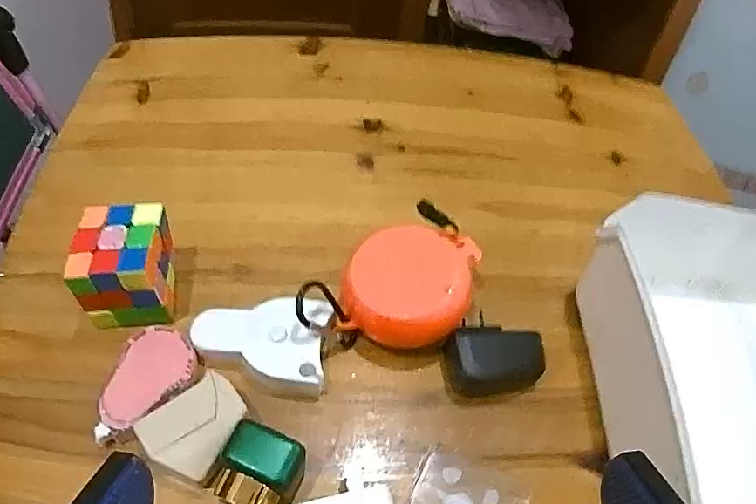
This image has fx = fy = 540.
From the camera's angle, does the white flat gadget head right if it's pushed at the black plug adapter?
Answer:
yes
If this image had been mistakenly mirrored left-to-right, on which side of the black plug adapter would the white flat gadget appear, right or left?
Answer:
right
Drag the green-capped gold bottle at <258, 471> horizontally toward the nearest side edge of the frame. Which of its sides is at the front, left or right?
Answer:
left
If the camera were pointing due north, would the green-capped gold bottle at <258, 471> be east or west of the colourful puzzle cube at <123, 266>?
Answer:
east
